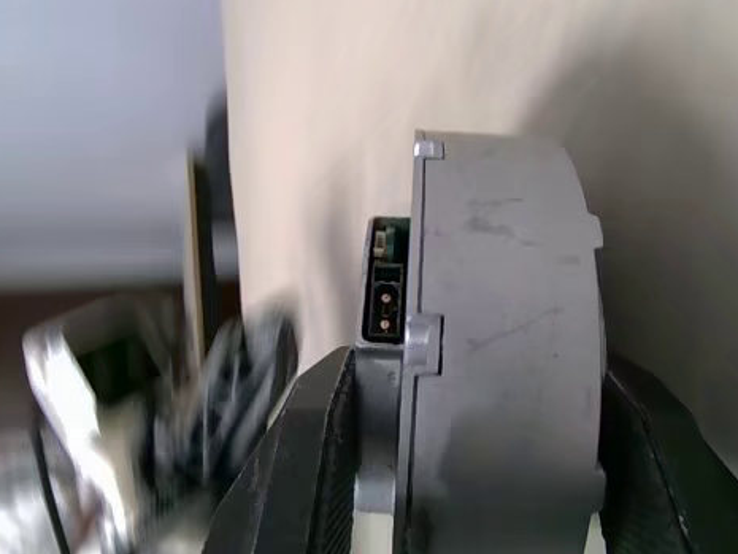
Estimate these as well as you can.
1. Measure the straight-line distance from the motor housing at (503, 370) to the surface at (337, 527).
1.1 inches
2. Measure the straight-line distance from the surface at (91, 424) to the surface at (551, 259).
8.3 inches
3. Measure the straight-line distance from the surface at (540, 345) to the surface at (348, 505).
1.3 inches
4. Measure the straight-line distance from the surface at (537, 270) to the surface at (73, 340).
8.5 inches
